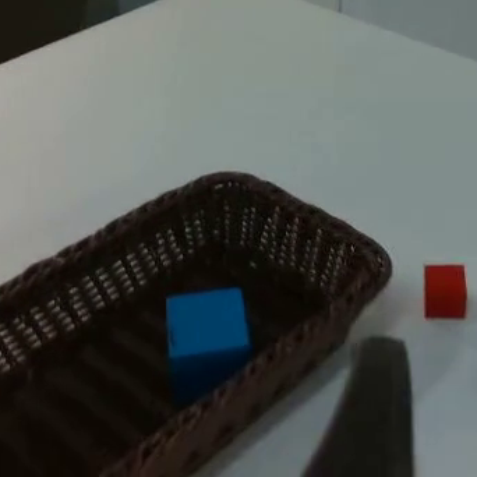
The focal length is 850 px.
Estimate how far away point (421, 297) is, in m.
0.631
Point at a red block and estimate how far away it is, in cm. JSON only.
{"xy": [442, 281], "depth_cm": 60.6}
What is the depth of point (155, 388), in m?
0.561
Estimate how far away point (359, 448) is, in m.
0.085
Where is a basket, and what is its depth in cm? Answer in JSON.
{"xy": [43, 378], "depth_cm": 57.1}
